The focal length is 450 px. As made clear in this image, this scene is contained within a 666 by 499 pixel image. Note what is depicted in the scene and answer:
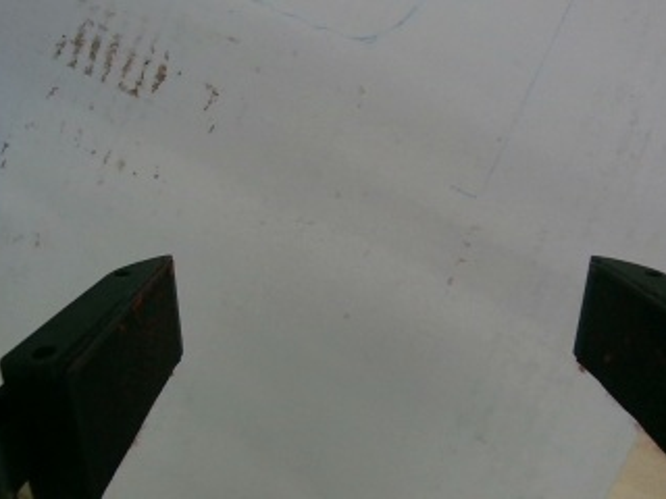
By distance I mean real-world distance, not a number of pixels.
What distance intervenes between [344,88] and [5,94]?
210 mm

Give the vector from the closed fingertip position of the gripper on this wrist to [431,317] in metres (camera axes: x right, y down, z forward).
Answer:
(0.044, 0.030, 0.133)

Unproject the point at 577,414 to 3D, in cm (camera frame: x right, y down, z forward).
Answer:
(12.8, 8.7, 23.6)

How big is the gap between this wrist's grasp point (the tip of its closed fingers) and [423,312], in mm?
142

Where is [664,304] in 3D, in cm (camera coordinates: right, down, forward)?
(5.5, 0.9, 7.4)

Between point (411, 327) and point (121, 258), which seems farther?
point (121, 258)

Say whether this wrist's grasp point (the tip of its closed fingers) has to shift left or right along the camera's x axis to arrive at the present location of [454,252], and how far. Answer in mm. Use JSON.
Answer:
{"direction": "right", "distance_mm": 56}

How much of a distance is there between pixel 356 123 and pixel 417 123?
1.29 inches

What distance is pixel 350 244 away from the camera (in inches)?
9.87

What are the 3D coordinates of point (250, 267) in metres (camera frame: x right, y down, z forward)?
(-0.047, 0.010, 0.258)

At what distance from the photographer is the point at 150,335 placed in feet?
0.260

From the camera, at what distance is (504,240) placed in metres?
0.240

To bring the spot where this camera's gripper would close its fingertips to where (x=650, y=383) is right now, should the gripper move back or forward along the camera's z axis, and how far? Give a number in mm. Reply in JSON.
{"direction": "back", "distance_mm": 35}

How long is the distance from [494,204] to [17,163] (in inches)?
11.19

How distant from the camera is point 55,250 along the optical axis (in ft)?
0.902

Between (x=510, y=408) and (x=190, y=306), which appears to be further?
(x=190, y=306)

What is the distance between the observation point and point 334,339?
0.252 metres

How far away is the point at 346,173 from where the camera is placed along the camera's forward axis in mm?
251

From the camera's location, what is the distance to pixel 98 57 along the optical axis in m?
0.269

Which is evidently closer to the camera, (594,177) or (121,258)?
(594,177)

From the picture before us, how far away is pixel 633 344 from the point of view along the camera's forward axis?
0.264ft

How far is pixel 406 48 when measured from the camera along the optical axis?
24.6 cm

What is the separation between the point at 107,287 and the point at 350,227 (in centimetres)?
17.9

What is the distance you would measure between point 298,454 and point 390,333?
0.285 ft

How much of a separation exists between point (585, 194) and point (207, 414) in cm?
24.2
